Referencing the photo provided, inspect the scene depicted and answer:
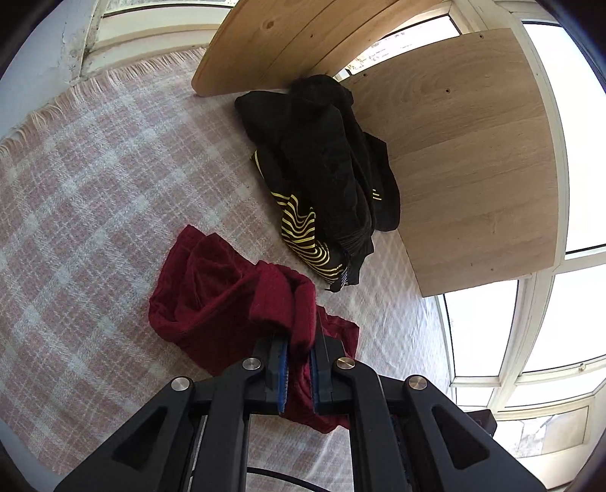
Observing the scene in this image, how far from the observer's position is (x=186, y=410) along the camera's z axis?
5.3 cm

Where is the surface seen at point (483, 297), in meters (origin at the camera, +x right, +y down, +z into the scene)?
(0.717, 0.168, 0.687)

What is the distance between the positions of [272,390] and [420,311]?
621 millimetres

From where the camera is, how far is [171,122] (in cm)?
15.8

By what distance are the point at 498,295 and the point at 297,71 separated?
0.950 metres

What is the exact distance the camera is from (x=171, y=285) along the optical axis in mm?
146

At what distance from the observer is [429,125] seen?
301 millimetres

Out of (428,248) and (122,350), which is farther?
(428,248)

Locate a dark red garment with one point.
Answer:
[212, 299]

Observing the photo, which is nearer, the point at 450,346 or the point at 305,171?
the point at 305,171

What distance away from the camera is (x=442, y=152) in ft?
1.076

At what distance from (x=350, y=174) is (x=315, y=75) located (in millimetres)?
196

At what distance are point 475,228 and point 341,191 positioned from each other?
39.9 cm

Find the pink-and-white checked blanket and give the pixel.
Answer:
[76, 197]

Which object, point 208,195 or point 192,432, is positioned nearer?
point 192,432

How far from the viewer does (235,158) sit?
0.680 ft

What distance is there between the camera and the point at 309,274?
10.24 inches

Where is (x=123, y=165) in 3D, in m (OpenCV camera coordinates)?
(-0.132, -0.067, 0.130)

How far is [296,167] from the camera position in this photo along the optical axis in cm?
20.4
